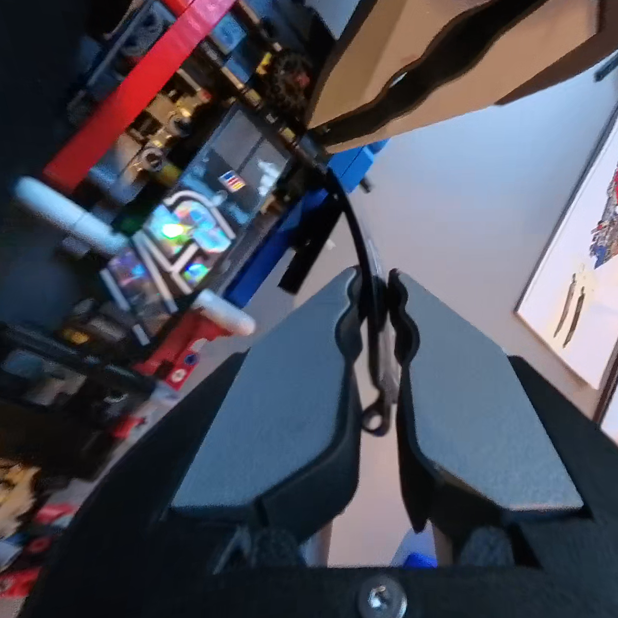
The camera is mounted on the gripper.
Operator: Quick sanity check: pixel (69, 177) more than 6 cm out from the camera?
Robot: Yep
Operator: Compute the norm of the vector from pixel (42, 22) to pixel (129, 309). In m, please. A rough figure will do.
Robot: 0.07 m
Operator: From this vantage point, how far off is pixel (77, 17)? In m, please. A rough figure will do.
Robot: 0.12 m
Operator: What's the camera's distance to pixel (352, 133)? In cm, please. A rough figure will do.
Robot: 15 cm
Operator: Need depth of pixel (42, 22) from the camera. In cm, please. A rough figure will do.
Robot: 11 cm
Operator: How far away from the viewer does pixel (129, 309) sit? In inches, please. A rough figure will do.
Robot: 5 in
